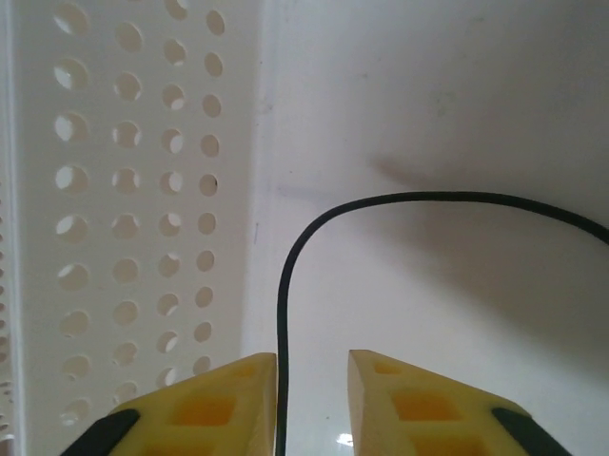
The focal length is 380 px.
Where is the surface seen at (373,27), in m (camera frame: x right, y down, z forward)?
(0.022, -0.064, 0.116)

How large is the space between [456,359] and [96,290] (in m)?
0.113

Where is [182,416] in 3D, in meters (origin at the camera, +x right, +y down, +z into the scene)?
(-0.023, 0.034, 0.069)

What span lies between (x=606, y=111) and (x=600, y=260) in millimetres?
33

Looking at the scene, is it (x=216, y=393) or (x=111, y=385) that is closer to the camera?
(x=216, y=393)

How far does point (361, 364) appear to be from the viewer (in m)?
0.080

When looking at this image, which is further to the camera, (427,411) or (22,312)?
(22,312)

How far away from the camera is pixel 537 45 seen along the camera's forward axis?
0.090 m

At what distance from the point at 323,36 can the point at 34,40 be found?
3.35 inches

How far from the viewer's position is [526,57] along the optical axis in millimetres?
91

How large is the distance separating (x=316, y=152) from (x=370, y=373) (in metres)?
0.082

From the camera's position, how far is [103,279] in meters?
0.121

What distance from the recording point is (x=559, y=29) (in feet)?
0.284

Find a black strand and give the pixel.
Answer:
(283, 285)

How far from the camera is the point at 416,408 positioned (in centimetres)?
7.2

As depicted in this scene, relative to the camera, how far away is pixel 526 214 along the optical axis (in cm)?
9.4

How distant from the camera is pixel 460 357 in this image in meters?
0.107

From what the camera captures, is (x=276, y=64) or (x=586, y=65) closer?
(x=586, y=65)
